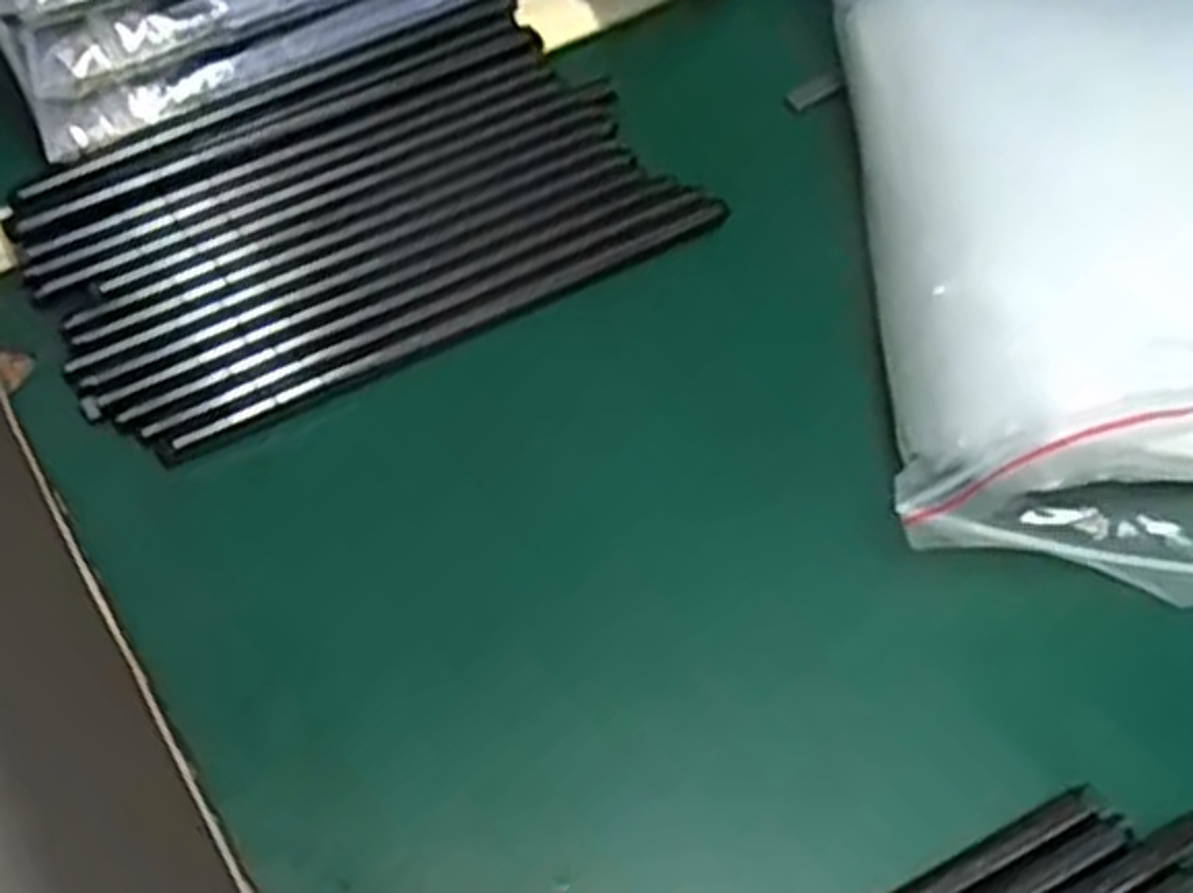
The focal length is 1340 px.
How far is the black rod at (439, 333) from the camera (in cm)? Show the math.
Endpoints: (160, 450), (722, 205)
Physical size: about 17.2 cm
Size in the image = sqrt((722 - 160)^2 + (450 - 205)^2) = 613 px
Depth = focal length * physical size / size in the image = 1340 * 17.2 / 613 = 37.6 cm
